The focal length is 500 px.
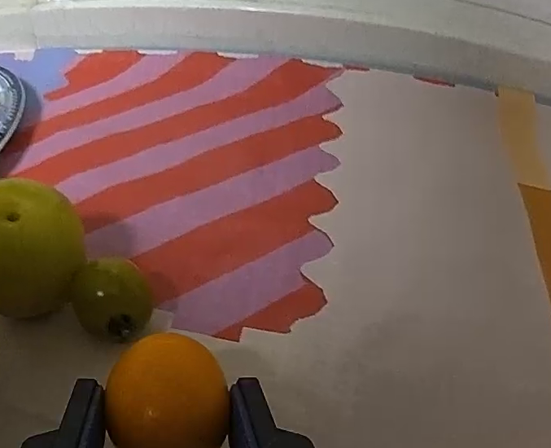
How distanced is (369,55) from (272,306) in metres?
0.182

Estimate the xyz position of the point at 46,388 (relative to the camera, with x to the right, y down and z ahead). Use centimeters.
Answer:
(-7.4, 5.5, 14.7)

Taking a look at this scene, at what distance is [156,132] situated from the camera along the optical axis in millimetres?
255

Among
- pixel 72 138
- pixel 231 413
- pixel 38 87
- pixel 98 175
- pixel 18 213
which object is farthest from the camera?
pixel 38 87

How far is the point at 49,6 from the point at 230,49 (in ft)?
0.431

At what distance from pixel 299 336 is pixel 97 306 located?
0.070m

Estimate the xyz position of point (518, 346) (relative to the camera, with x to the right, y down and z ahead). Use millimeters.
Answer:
(95, 44, 172)

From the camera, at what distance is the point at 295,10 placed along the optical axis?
282 millimetres

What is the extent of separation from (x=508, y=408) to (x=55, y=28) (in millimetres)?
339

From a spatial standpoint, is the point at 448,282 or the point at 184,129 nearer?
the point at 448,282

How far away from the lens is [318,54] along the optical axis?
296mm

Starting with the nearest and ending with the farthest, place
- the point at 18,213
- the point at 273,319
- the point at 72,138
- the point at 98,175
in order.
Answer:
the point at 18,213 → the point at 273,319 → the point at 98,175 → the point at 72,138

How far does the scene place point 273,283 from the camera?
0.187 metres

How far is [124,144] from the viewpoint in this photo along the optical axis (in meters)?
0.246

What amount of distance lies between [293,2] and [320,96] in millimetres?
63

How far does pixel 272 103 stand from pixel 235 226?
99 mm

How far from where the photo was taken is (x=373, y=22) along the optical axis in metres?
0.277

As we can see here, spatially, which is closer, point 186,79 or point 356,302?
point 356,302

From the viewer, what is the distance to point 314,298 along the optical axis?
0.602 ft

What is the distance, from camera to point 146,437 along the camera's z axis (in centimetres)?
9.7

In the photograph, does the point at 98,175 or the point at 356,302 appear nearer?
the point at 356,302

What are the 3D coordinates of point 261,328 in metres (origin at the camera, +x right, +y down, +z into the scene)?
(-0.004, 0.036, 0.172)

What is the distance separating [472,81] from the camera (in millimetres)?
287
